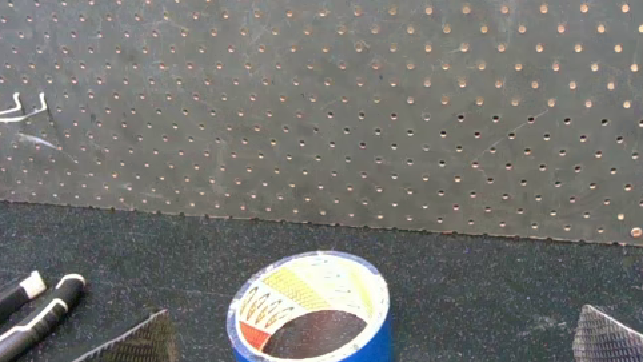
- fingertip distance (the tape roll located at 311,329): 0.211 m.
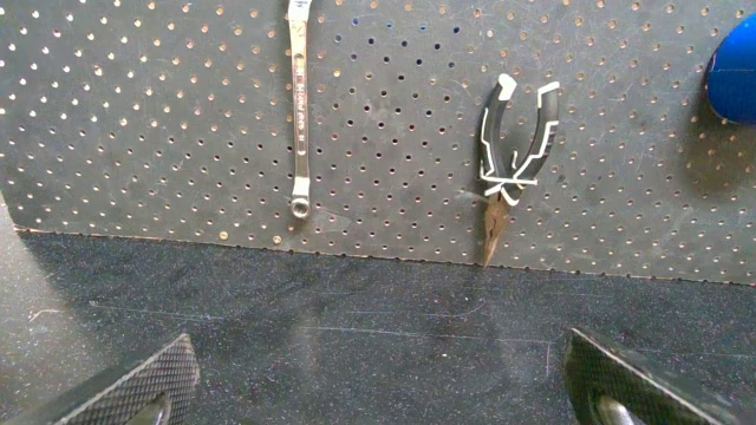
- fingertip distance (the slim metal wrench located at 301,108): 0.251 m.
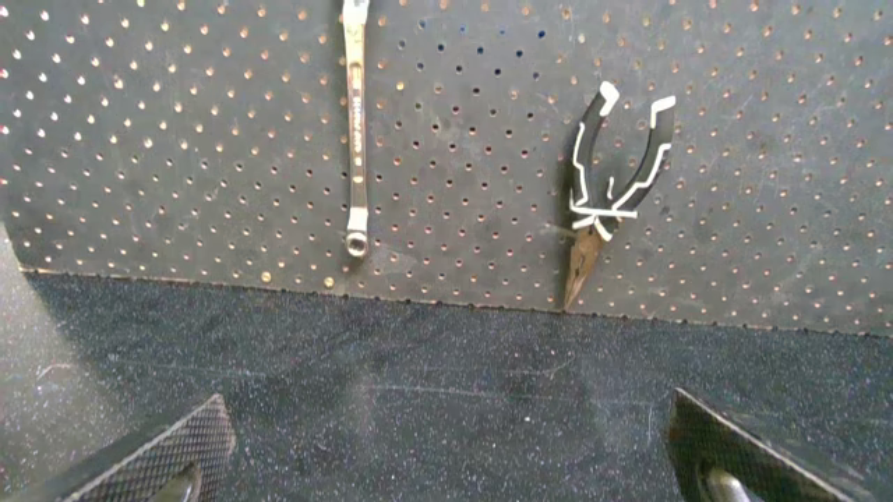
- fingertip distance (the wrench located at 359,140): 0.252 m.
